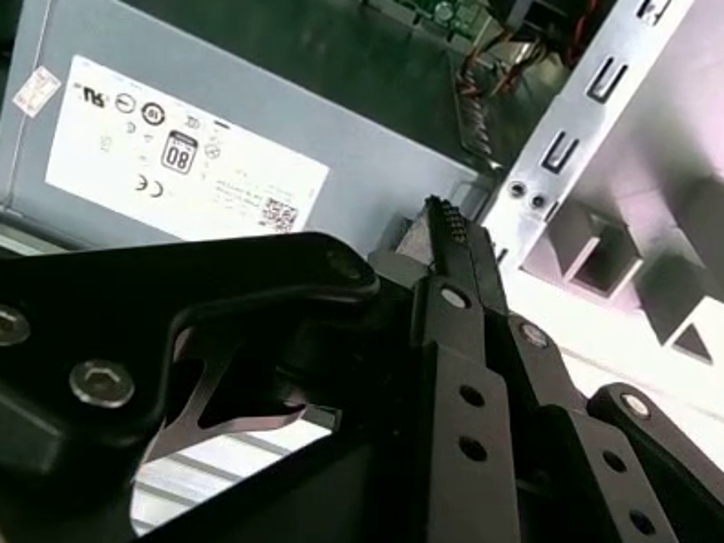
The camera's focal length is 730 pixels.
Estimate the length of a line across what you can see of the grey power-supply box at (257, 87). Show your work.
True size ≈ 14.8 cm
Opposite edges: (8, 83), (452, 91)
Size in the image = √((452 - 8)² + (91 - 83)²) = 444 px
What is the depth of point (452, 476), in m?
0.079
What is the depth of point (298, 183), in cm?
21.8
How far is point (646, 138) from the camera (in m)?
0.364
